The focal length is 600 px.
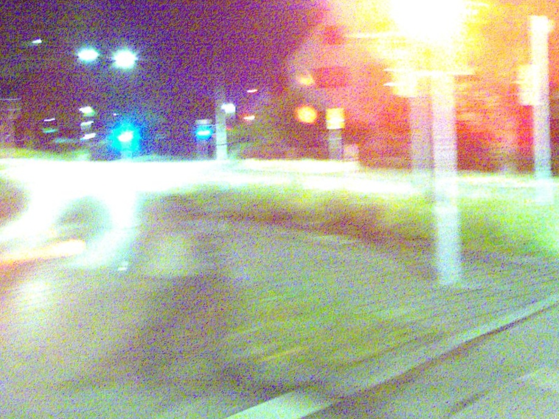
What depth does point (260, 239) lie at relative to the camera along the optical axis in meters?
9.53

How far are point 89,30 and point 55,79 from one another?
4714 centimetres

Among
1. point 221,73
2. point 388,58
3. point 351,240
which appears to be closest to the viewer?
point 351,240

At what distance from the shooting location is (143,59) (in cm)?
6536

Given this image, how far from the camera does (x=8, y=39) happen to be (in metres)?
12.4

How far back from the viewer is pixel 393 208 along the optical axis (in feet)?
35.6

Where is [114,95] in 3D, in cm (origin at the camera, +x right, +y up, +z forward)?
(-1874, 1245, 6597)

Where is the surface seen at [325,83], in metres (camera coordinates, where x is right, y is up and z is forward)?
(3.09, 8.41, 42.43)

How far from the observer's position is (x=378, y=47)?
11.1 m

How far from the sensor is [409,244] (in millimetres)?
9755

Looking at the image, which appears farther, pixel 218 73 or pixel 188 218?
pixel 218 73

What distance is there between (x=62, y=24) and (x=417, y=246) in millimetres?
9700

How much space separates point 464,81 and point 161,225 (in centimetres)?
1603

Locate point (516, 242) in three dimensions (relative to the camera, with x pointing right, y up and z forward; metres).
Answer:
(3.17, -0.41, 9.07)

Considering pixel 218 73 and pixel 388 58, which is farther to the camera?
pixel 218 73

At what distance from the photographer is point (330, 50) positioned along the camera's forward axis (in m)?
42.1

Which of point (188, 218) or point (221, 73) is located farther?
point (221, 73)

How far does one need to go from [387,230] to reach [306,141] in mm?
32790

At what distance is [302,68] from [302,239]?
112 ft

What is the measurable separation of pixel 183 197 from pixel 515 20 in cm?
1460

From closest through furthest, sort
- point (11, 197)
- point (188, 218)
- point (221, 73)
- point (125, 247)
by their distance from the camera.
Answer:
point (125, 247) < point (188, 218) < point (11, 197) < point (221, 73)

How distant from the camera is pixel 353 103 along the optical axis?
42.4 meters

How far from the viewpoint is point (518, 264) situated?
8.52m
